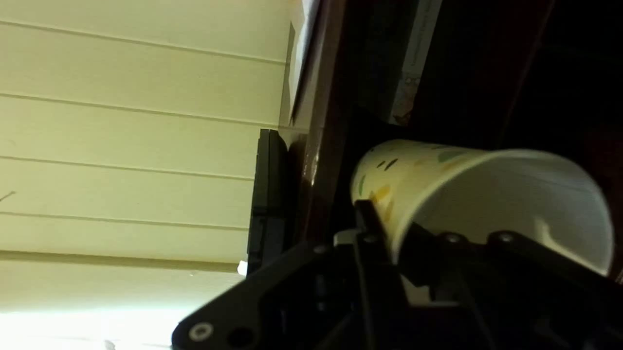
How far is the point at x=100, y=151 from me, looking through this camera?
44.9 cm.
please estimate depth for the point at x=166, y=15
40.5 cm.
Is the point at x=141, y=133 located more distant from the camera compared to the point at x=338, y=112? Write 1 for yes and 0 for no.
1
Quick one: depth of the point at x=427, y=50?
30.8 cm.
